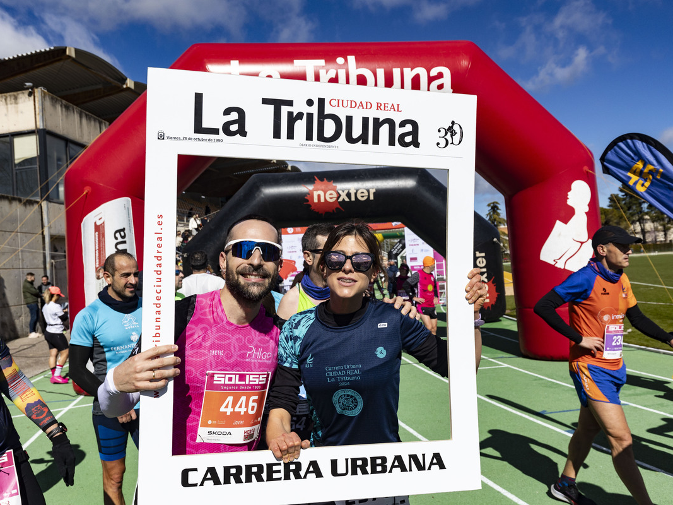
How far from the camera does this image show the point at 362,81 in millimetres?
4988

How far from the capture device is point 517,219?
22.7ft

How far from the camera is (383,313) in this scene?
5.80ft

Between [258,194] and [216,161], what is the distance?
4312 mm

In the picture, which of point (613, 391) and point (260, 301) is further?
point (613, 391)

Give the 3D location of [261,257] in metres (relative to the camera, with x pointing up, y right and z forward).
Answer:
(-0.02, -0.29, 1.64)

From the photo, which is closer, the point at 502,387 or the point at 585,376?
the point at 585,376

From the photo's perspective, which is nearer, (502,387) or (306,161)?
(306,161)

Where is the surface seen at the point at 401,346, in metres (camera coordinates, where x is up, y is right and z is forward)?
(-0.38, 0.26, 1.75)

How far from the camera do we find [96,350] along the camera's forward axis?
2967 millimetres

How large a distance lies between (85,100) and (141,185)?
1539cm

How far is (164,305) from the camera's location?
56.4 inches

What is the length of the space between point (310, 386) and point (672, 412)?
5448 millimetres

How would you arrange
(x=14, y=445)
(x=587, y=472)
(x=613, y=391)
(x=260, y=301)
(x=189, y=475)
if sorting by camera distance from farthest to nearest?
(x=587, y=472) > (x=613, y=391) > (x=14, y=445) > (x=260, y=301) > (x=189, y=475)

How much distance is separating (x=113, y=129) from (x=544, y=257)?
6.25 meters

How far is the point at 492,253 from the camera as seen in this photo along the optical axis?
33.7 ft

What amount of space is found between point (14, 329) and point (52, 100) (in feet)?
23.3

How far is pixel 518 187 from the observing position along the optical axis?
261 inches

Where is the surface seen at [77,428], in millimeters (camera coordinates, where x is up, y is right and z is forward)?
(-2104, -3105, 5046)

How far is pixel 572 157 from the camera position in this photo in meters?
6.38

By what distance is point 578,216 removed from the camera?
6445mm

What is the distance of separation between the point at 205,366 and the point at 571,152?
6.42m

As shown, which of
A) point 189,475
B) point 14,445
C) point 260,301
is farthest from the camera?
point 14,445
